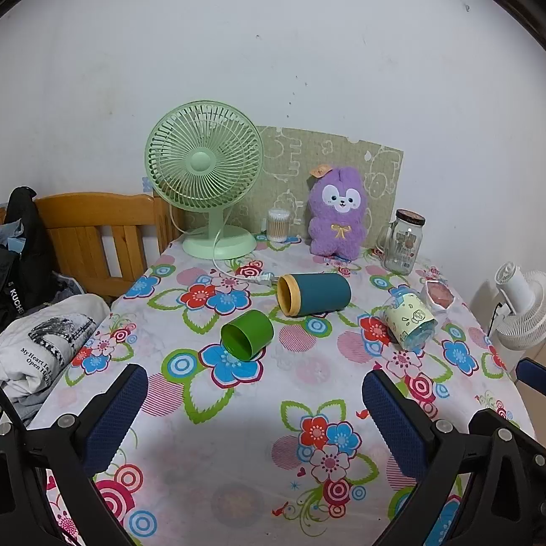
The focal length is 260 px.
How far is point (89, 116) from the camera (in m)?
0.515
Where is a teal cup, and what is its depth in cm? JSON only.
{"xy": [314, 294], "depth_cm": 37.8}
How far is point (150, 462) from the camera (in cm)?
19.9
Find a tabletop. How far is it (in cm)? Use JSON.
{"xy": [251, 462], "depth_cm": 21.0}
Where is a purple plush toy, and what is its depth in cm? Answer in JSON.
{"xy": [339, 212], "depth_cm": 53.3}
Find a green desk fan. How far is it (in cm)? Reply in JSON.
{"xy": [205, 177], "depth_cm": 41.2}
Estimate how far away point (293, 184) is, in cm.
60.2
